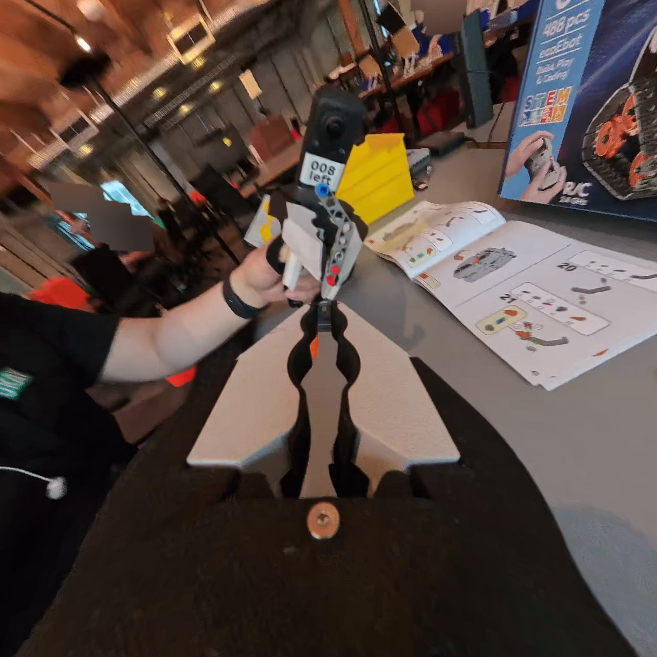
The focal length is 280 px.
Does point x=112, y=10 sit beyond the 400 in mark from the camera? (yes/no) No
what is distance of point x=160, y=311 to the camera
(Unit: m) About 2.488 m
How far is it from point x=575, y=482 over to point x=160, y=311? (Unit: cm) About 287.6 cm
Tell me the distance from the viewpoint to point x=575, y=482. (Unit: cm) About 14.0 cm
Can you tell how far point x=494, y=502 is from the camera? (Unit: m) About 0.056 m
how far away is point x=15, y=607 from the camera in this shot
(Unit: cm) About 22.3 cm
